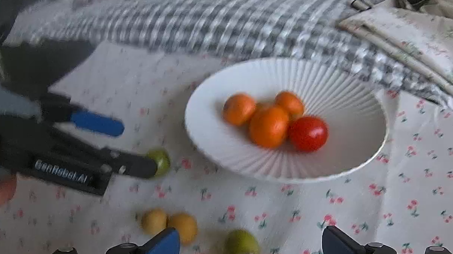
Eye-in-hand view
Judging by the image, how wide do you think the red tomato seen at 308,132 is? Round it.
roughly 4 cm

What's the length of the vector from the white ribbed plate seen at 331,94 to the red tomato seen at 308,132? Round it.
roughly 10 cm

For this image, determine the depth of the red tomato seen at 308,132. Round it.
roughly 26 cm

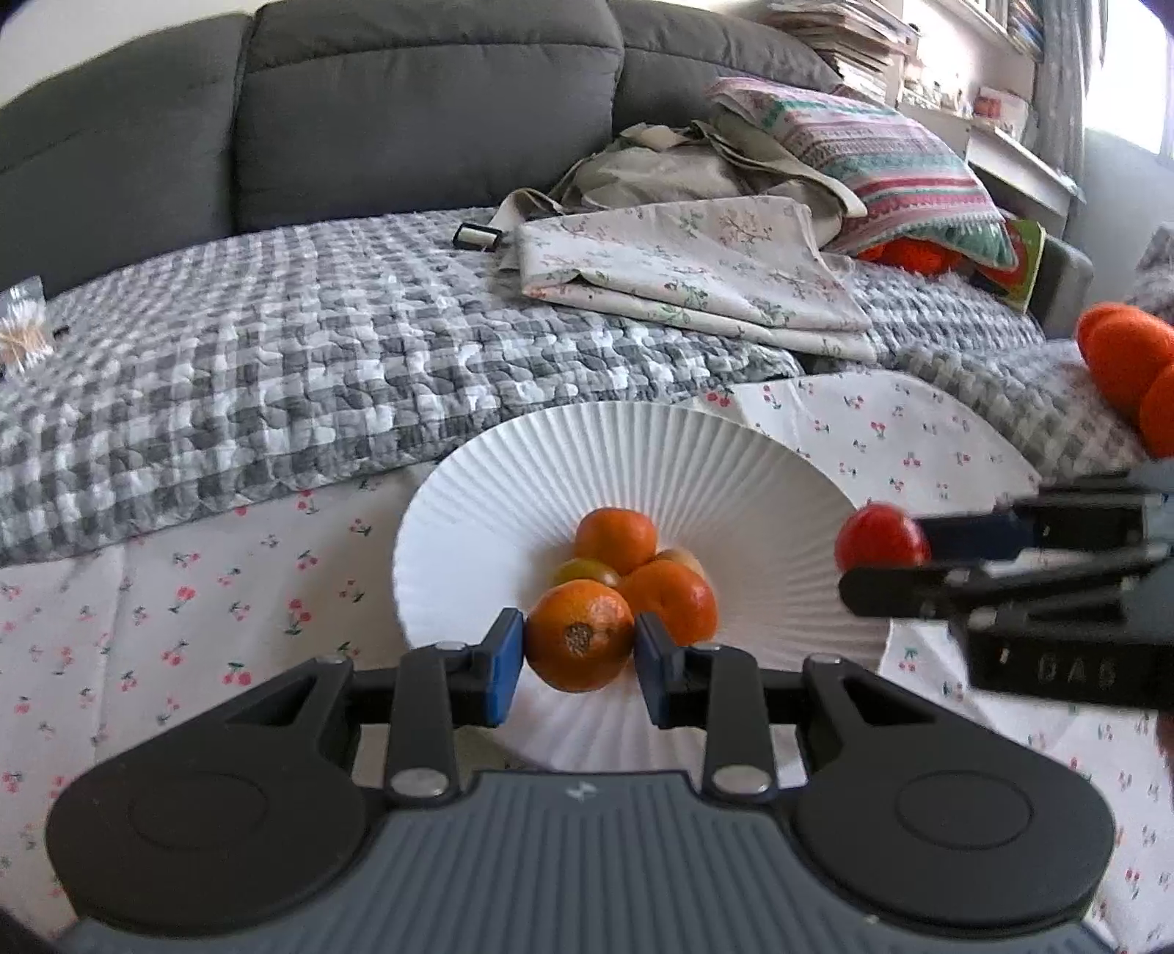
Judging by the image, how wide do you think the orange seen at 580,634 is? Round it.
roughly 3 cm

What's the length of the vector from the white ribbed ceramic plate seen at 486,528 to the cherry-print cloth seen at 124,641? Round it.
roughly 20 cm

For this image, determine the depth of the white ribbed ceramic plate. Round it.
roughly 24 cm

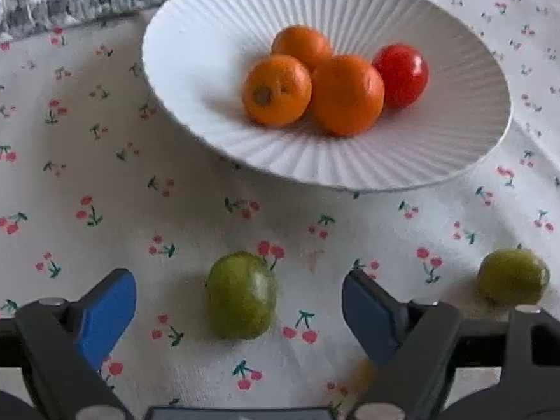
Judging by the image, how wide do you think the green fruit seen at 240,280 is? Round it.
roughly 3 cm

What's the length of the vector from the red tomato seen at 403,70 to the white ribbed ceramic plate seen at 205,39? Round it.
roughly 12 cm

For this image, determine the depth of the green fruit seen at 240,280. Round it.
roughly 17 cm

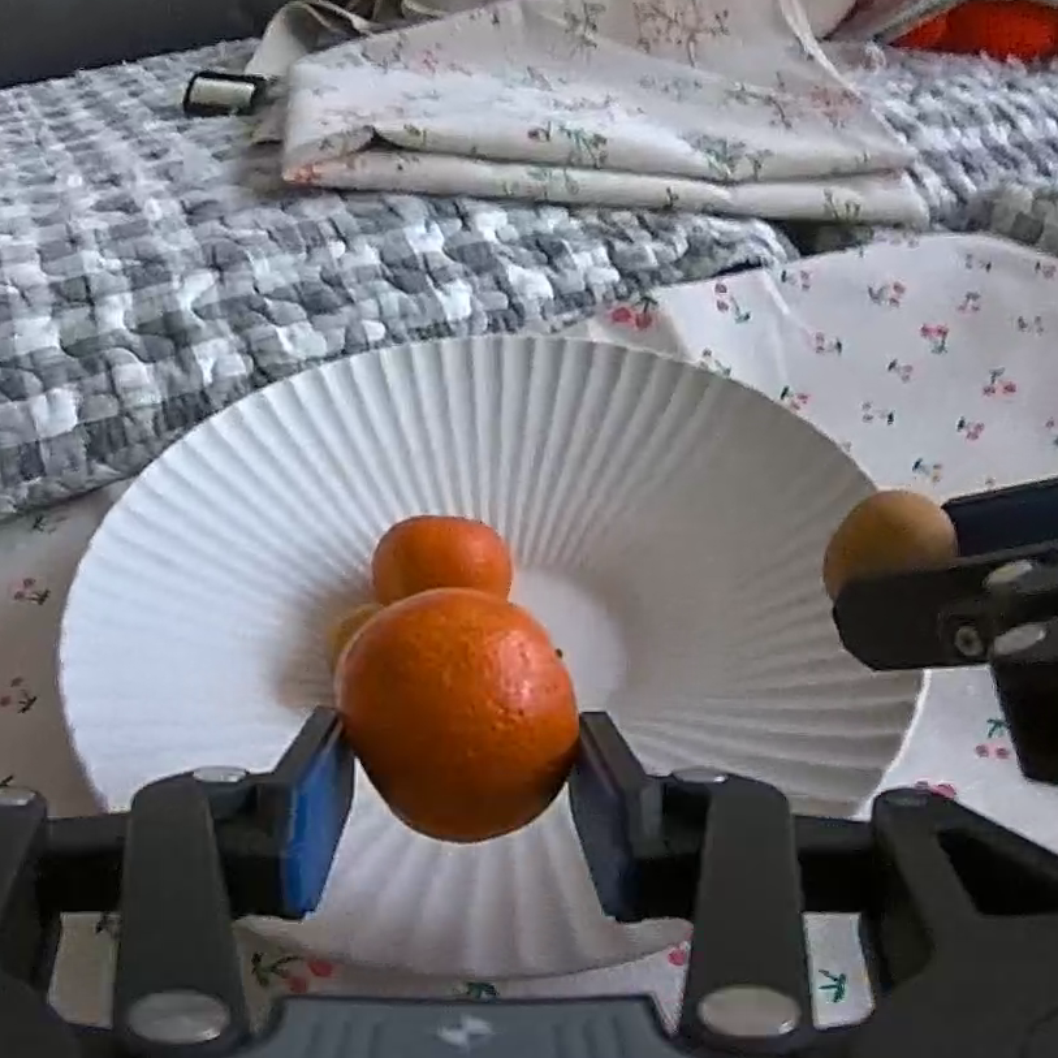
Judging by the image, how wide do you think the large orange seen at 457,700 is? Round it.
roughly 3 cm

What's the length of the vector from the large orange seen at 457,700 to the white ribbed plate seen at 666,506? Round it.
roughly 16 cm

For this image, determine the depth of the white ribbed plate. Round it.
roughly 28 cm

